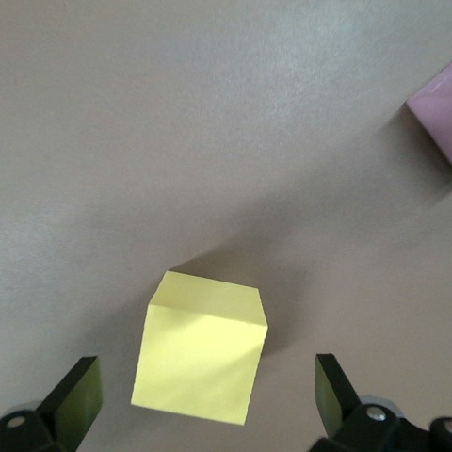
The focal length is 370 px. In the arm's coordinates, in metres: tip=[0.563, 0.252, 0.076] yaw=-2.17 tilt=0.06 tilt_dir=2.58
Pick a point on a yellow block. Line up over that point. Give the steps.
Yellow block: at (205, 327)
Going straight down, the gripper lands at: (211, 347)
Error right in the image ≈ -0.002 m
Error up in the image ≈ 0.011 m
Image right, in the arm's axes = (cos(yaw), sin(yaw)) = (cos(-2.17), sin(-2.17)) = (-0.564, -0.826)
Image up, in the arm's axes = (-sin(yaw), cos(yaw)) = (0.826, -0.564)
Move = error right · image right + error up · image up = -0.002 · (-0.564, -0.826) + 0.011 · (0.826, -0.564) = (0.010, -0.005) m
Goal = tip + move = (0.563, 0.252) + (0.010, -0.005) = (0.573, 0.247) m
Length of the move = √(0.010² + (-0.005)²) = 0.011 m
Lined up already (within 0.02 m)? 0.011 < 0.02, so yes
